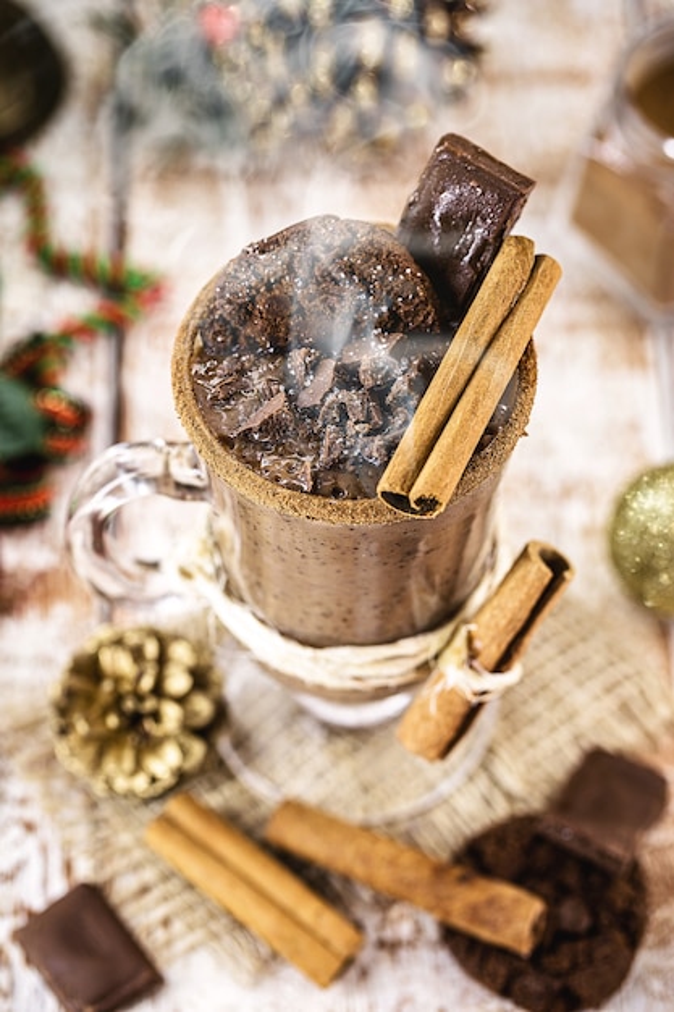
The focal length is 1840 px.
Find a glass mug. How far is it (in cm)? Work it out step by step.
Pixel: (299, 543)
Endpoints: (73, 495), (480, 582)
Span in the image = sqrt((480 - 73)^2 + (582 - 495)^2) = 416 px
Physical span ≈ 10.0 cm
Distance from the camera = focal length * physical span / span in the image = 1840 * 10.0 / 416 = 44.2 cm
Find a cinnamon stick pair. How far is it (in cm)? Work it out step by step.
Pixel: (471, 382)
Endpoints: (403, 511), (532, 243)
Span in the image = sqrt((532 - 403)^2 + (511 - 243)^2) = 297 px
Physical span ≈ 6.5 cm
Distance from the camera = focal length * physical span / span in the image = 1840 * 6.5 / 297 = 40.3 cm
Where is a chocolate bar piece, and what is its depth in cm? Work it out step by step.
Pixel: (461, 217)
Endpoints: (450, 317), (476, 144)
Span in the image = sqrt((476 - 450)^2 + (317 - 144)^2) = 175 px
Physical span ≈ 3.9 cm
Distance from the camera = focal length * physical span / span in the image = 1840 * 3.9 / 175 = 41.0 cm
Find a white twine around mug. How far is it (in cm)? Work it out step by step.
Pixel: (349, 657)
Endpoints: (168, 573), (518, 676)
Span in the image = sqrt((518 - 168)^2 + (676 - 573)^2) = 365 px
Physical span ≈ 9.2 cm
Distance from the camera = focal length * physical span / span in the image = 1840 * 9.2 / 365 = 46.4 cm
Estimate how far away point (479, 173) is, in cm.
40.2
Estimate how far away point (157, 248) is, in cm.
61.2
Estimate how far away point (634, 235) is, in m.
0.590
